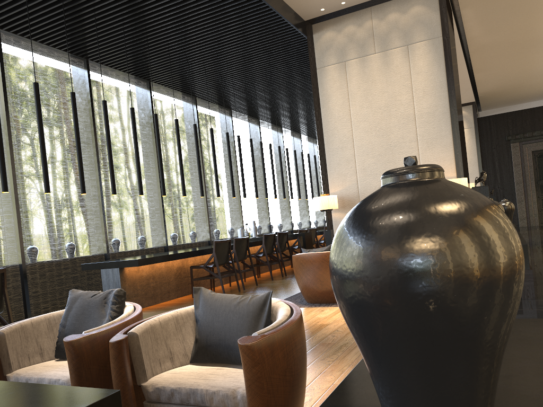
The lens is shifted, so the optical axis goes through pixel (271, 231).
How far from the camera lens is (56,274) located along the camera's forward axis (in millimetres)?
6767

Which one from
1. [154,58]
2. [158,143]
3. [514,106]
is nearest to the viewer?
[158,143]

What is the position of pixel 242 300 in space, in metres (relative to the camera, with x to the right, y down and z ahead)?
(-0.13, 0.30, 2.04)

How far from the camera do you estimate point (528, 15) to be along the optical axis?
8.82 metres

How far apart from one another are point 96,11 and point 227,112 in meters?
5.62

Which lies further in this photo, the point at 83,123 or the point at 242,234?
the point at 242,234

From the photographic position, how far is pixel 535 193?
656 inches

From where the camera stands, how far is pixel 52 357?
2486mm

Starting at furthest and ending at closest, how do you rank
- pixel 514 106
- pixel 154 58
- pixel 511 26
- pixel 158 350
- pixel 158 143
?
pixel 514 106 → pixel 511 26 → pixel 154 58 → pixel 158 143 → pixel 158 350

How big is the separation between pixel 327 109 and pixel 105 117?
3.37 metres

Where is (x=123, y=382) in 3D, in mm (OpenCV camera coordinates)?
(-583, 596, 1852)

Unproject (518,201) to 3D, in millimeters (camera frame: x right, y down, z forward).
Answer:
(8879, -1086, 16886)

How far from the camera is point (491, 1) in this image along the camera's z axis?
26.4 ft

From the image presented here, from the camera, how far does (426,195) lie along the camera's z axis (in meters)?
0.70

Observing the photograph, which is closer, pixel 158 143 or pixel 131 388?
pixel 131 388

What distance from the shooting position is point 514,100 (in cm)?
1603

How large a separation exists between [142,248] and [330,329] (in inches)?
207

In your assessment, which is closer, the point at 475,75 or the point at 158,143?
the point at 158,143

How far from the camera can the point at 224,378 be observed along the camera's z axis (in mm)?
1843

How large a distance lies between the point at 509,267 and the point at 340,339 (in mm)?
3077

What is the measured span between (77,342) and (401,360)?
1632mm

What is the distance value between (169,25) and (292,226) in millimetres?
8570

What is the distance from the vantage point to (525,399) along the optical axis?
94 centimetres
